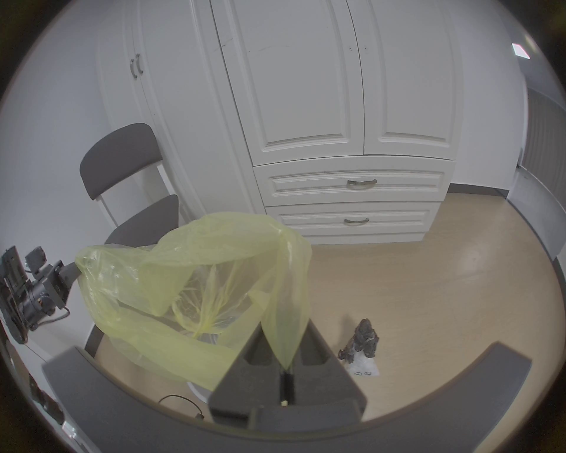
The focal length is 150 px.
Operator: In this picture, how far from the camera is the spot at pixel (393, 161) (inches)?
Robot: 17.0
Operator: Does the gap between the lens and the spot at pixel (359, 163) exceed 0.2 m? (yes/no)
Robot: yes
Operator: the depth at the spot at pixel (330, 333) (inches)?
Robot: 18.0
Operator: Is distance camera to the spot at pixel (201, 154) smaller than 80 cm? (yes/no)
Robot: yes
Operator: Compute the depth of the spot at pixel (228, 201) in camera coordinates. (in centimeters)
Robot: 68.2
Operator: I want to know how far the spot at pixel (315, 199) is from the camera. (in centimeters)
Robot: 59.6
